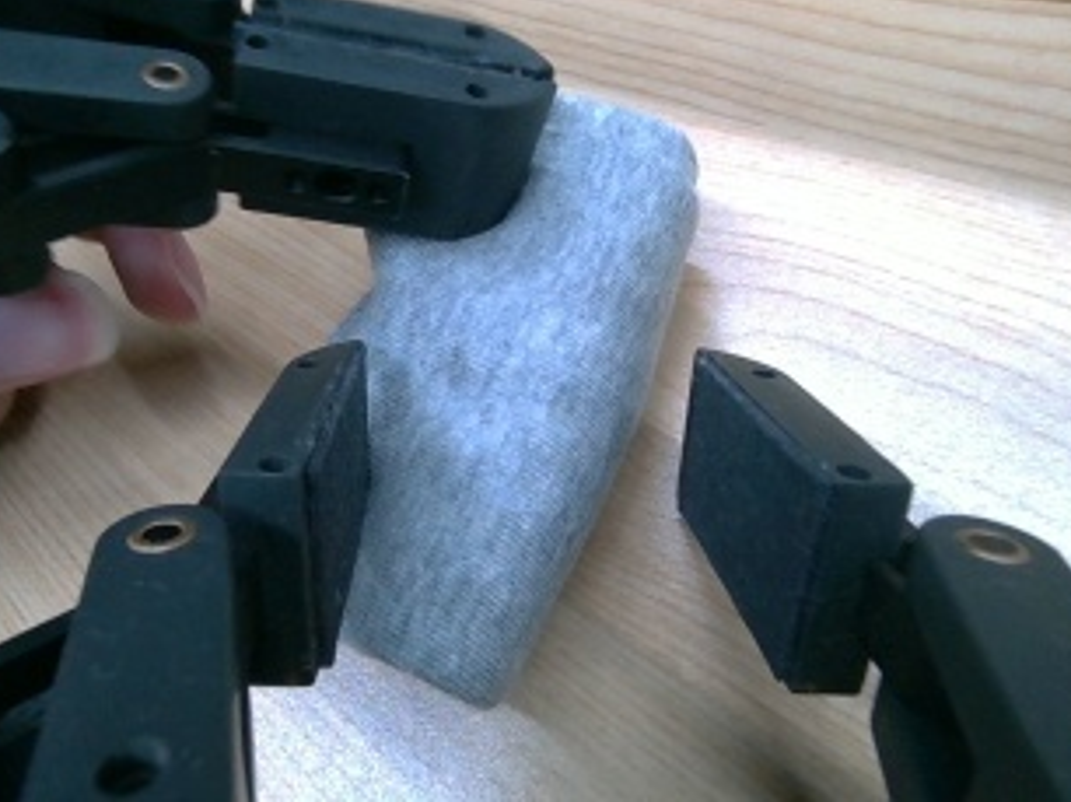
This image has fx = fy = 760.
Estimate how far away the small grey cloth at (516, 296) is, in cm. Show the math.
Actual size ≈ 7.5 cm
Edge pixels: (384, 657), (590, 99)
Size in the image = √((590 − 384)² + (657 − 99)²) = 595 px
Distance = focal length × actual size ÷ size in the image = 760 × 7.5 ÷ 595 = 9.6 cm
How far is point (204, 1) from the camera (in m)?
0.097
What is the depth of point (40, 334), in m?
0.101
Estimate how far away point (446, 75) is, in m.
0.094
